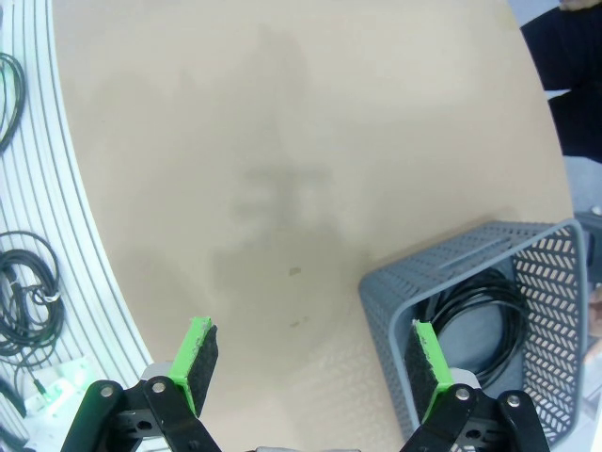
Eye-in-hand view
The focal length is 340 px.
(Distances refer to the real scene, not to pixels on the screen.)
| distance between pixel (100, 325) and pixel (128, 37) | 16.5 inches. |
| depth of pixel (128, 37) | 12.0 inches. |
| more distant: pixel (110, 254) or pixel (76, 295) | Pixel (76, 295). |
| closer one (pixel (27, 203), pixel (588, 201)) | Pixel (27, 203). |
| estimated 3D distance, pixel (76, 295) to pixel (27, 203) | 6.9 inches. |
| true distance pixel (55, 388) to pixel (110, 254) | 14.0 inches. |
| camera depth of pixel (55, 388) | 17.3 inches. |
